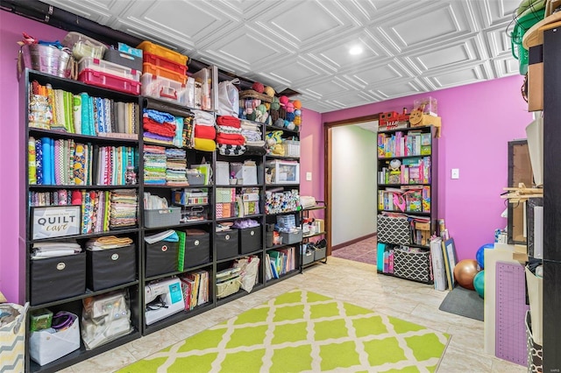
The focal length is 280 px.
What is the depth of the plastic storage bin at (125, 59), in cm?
226.9
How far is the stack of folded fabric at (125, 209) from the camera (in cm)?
235.5
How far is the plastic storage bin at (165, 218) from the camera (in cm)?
253.5
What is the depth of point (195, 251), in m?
2.809
